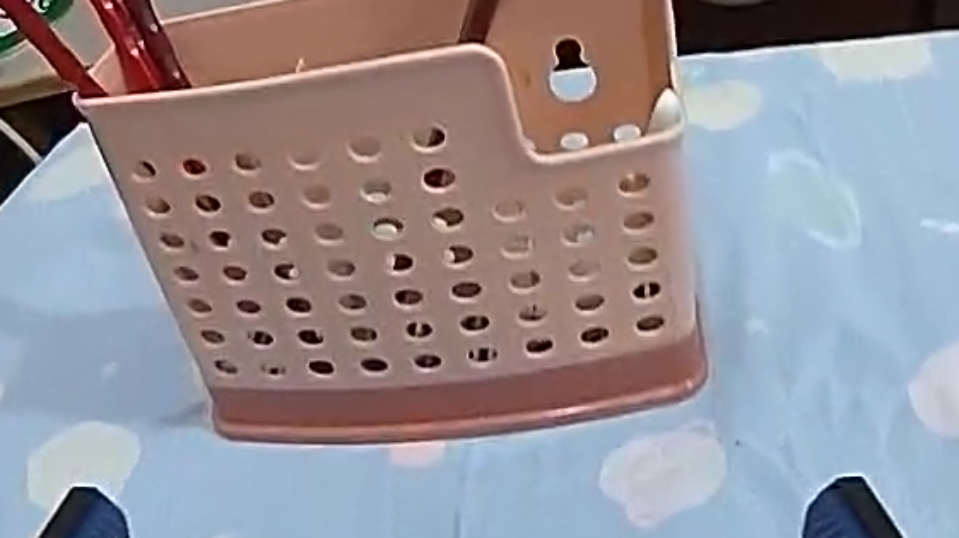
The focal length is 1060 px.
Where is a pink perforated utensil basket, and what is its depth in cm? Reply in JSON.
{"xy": [388, 226], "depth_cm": 32.9}
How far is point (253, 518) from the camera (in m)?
0.353
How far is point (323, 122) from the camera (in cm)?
30.4
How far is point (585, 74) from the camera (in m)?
0.358
